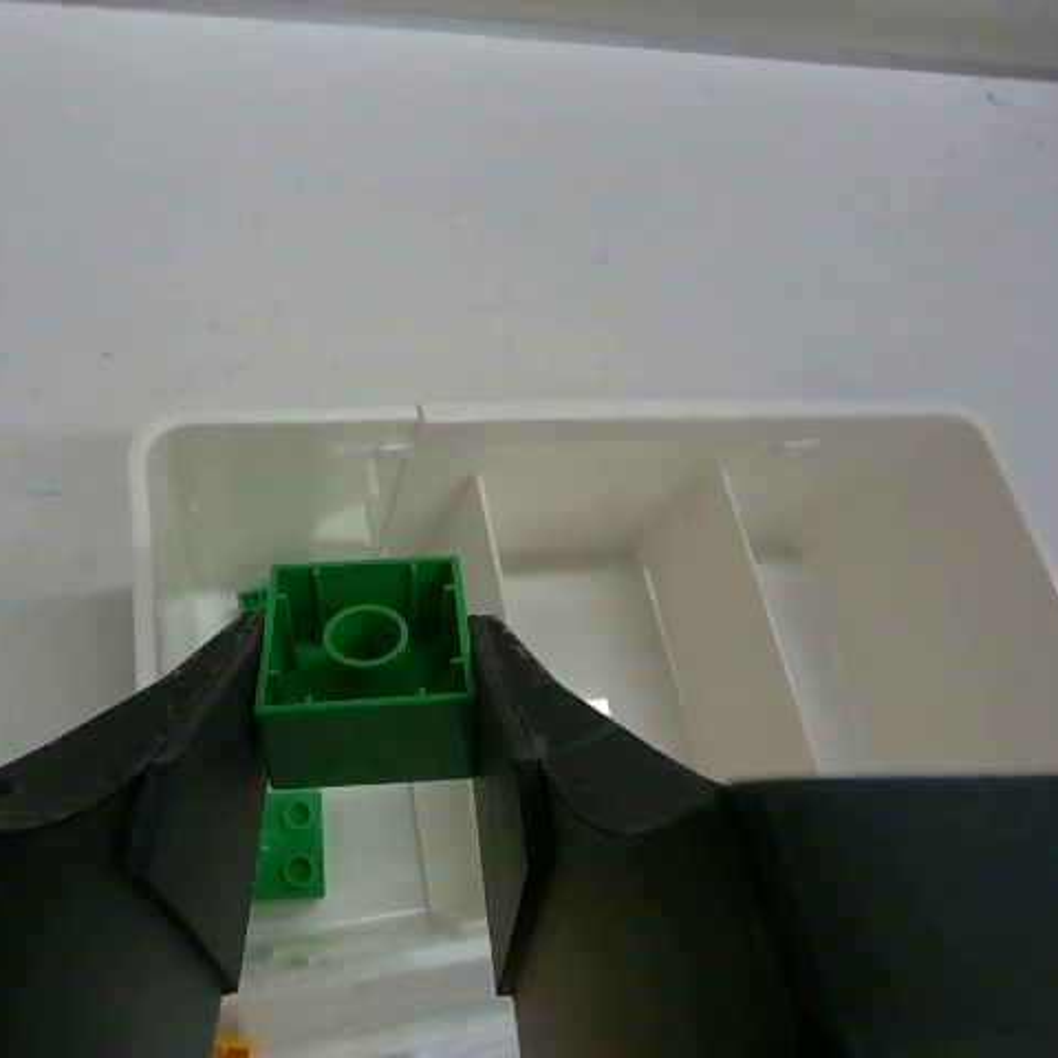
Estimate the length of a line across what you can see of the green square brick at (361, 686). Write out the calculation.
Actual span ≈ 3.5 cm
Edge pixels: (353, 562), (368, 782)
Span in the image = √((368 − 353)² + (782 − 562)²) = 221 px
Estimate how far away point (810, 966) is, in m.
0.032
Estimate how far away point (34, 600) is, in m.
0.290
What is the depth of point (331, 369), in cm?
35.6
